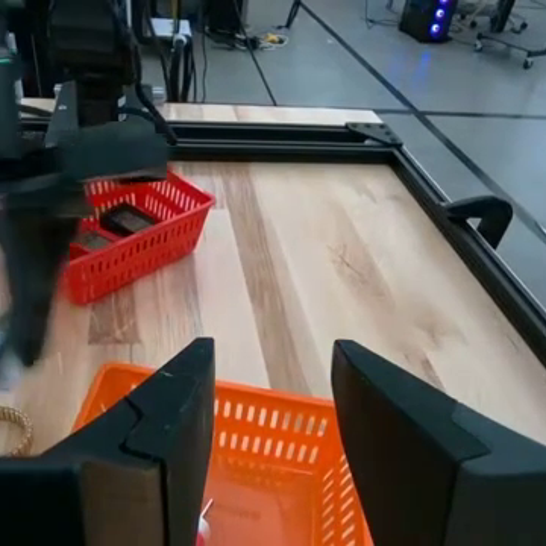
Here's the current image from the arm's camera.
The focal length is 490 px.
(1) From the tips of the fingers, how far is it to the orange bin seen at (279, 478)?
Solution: 21.9 cm
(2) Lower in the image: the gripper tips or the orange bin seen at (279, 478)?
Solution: the orange bin seen at (279, 478)
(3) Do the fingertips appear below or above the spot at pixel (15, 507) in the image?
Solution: above
